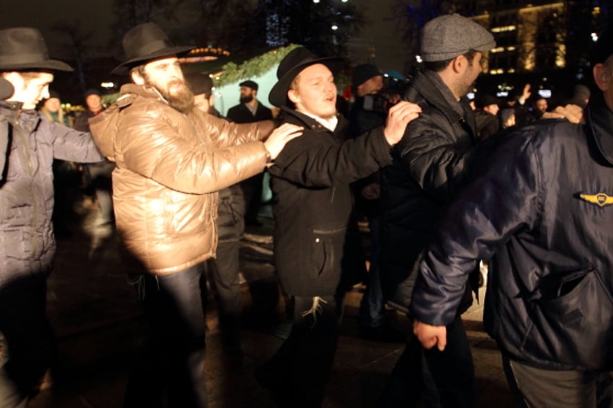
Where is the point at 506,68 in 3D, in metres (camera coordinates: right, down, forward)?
(25.35, -17.13, 61.75)

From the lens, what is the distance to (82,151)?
323 cm

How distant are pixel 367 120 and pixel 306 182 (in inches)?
94.4

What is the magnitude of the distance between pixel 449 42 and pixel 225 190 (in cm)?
250

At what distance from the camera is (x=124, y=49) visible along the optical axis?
2.87m

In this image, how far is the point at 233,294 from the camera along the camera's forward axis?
427 cm

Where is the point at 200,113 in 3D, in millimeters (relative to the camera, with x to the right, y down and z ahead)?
(-667, -575, 3223)

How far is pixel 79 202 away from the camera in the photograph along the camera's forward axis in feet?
36.2

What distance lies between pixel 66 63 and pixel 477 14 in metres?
65.1

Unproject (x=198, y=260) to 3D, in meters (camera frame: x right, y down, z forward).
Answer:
(-0.59, 0.31, 2.88)

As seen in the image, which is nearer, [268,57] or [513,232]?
[513,232]

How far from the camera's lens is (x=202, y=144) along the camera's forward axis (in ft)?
9.12

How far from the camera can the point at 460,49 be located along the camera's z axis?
2.52 m

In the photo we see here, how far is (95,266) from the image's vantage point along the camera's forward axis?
6304mm

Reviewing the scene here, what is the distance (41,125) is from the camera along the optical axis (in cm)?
298

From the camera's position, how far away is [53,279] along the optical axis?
19.0 feet

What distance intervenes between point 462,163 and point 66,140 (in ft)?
7.85

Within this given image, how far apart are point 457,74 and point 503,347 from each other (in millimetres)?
1401

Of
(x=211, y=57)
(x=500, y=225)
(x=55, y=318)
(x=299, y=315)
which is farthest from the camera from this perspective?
(x=211, y=57)

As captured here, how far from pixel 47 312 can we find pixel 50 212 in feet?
7.49

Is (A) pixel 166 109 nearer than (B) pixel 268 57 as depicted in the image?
Yes

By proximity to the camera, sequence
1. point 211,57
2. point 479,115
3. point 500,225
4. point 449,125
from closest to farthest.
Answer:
point 500,225
point 449,125
point 479,115
point 211,57

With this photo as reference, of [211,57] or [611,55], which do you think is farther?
[211,57]
